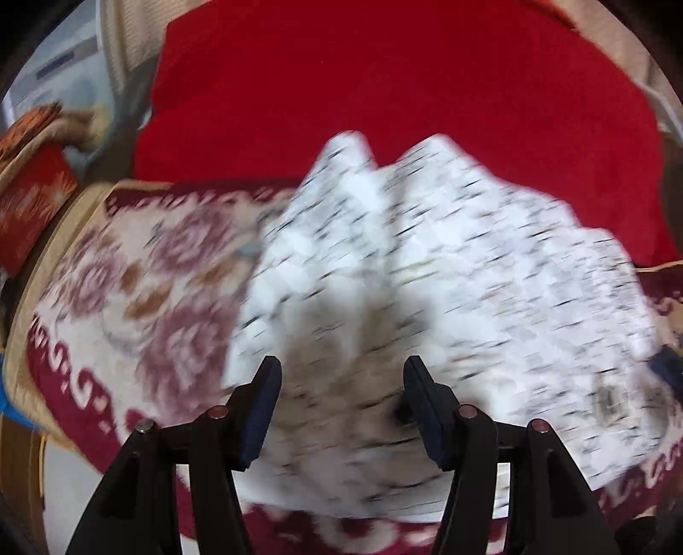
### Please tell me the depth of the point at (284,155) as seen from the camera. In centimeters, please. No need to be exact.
36 cm

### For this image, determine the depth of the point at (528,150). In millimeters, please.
291 mm

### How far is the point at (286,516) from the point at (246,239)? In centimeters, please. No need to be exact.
25 cm

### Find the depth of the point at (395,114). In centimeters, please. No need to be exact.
32 cm

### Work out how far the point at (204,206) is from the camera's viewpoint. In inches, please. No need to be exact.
13 in

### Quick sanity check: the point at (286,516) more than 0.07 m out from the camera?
yes

